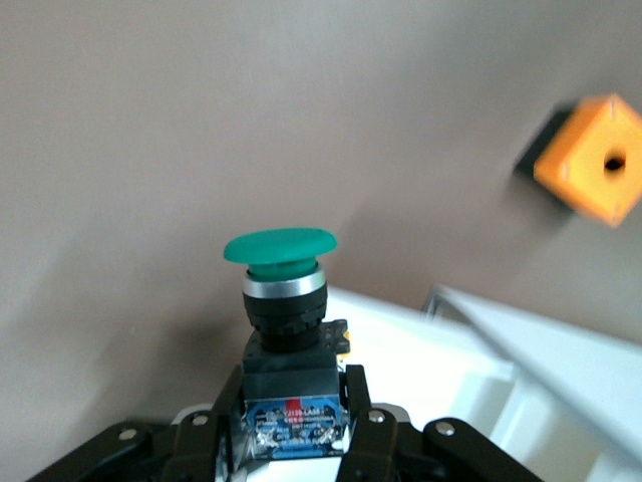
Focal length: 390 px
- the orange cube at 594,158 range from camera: 312 millimeters
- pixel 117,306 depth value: 355 millimeters
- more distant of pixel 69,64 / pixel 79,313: pixel 79,313
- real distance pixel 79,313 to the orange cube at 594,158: 463 millimeters
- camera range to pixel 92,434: 383 millimeters
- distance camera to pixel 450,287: 394 millimeters
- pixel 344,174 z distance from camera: 352 millimeters
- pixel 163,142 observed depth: 325 millimeters
